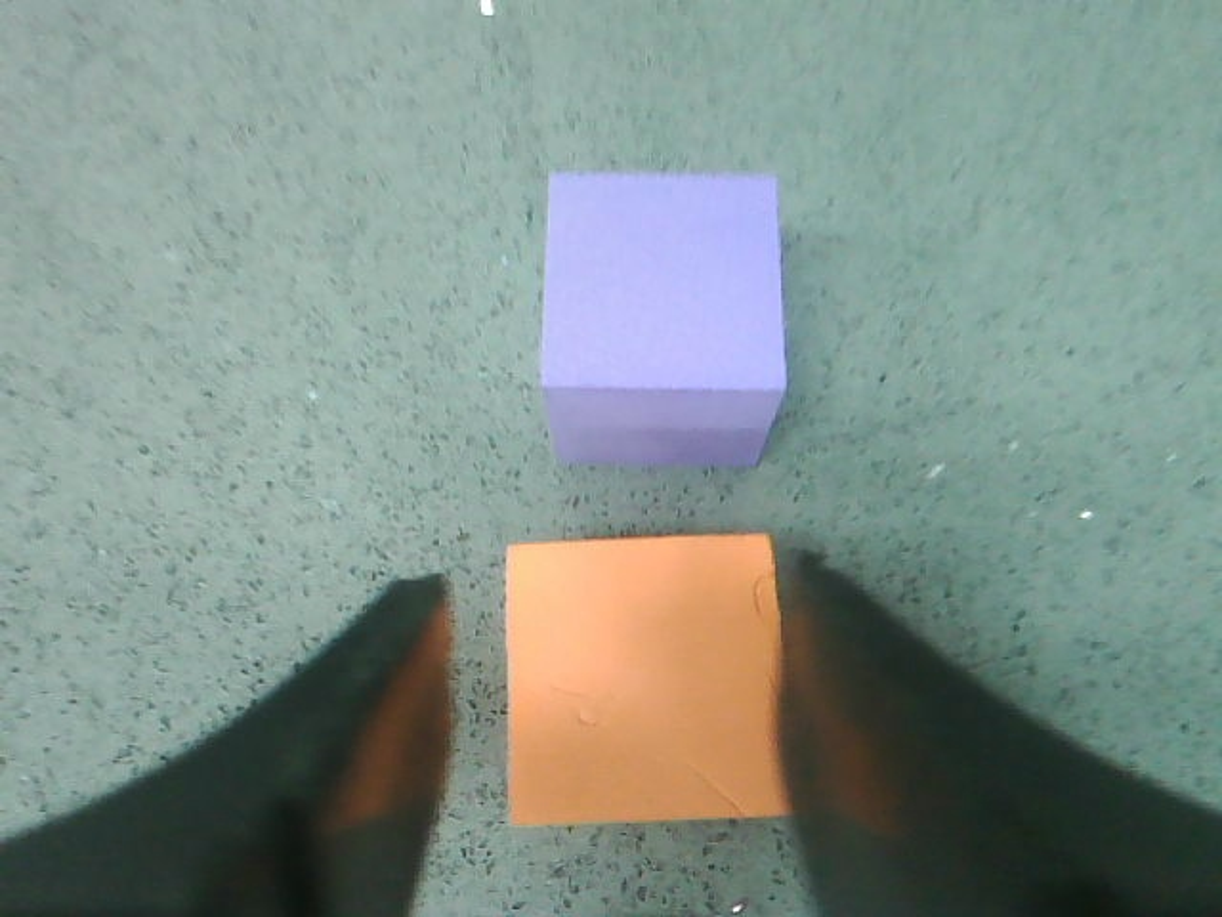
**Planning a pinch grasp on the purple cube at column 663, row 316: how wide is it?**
2.4 inches.

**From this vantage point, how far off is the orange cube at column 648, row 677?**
8.2 inches.

